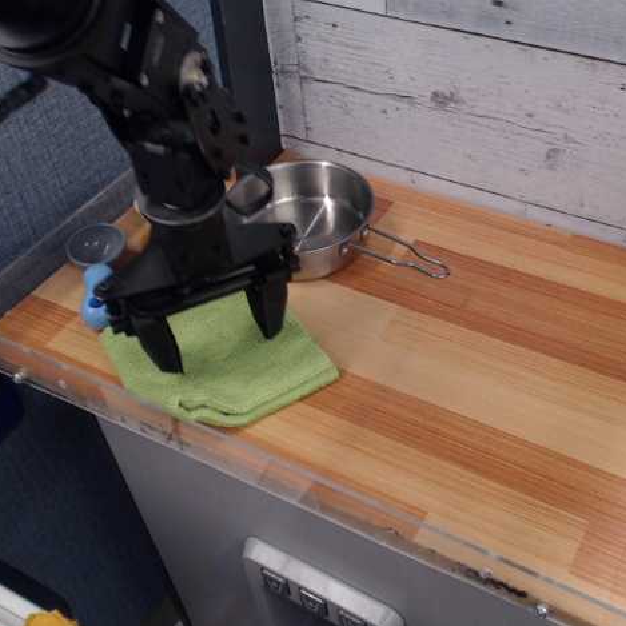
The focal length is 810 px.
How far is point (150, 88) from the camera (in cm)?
28.8
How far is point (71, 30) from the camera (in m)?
0.237
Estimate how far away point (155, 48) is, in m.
0.285
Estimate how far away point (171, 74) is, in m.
0.298
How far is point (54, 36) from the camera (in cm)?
23.7
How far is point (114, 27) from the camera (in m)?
0.269
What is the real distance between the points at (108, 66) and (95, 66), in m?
0.006
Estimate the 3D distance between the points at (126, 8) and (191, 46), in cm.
3.7
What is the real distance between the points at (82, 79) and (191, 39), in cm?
4.6
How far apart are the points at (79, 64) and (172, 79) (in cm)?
4.3
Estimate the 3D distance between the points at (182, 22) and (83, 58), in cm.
5.1
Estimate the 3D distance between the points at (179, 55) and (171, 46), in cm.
0.7
